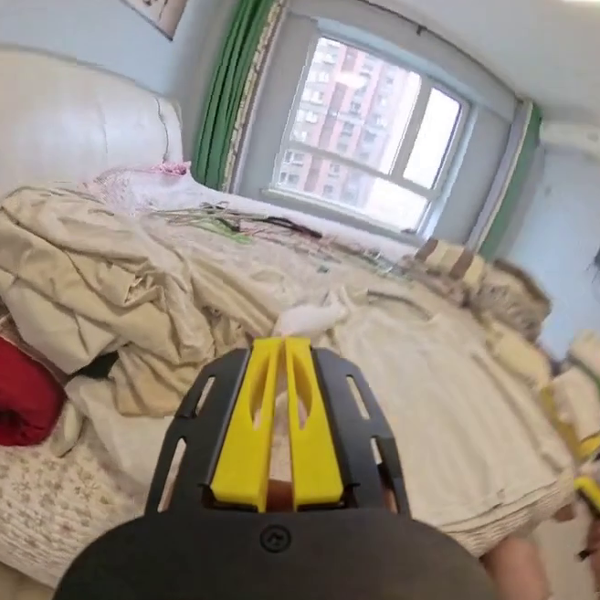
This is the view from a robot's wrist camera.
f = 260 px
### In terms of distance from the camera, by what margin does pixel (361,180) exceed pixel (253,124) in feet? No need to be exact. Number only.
2

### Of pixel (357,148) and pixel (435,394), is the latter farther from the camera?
no

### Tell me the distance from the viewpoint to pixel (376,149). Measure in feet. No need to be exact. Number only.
9

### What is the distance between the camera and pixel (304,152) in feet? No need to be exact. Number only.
9

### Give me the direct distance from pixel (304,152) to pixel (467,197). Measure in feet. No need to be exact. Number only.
7

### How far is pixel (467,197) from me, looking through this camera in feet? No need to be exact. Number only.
9

